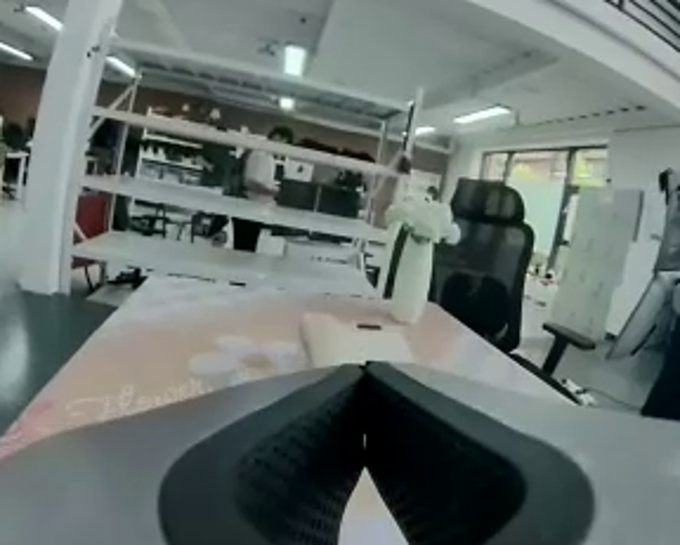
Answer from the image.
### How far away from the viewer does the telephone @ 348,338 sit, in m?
~0.488 m.

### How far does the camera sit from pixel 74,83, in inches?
~61.3 in.

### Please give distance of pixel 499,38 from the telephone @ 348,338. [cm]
~327.4 cm.

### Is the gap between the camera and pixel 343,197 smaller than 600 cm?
Yes.

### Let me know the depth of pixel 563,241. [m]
~4.387 m.

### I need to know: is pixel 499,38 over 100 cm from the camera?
Yes.

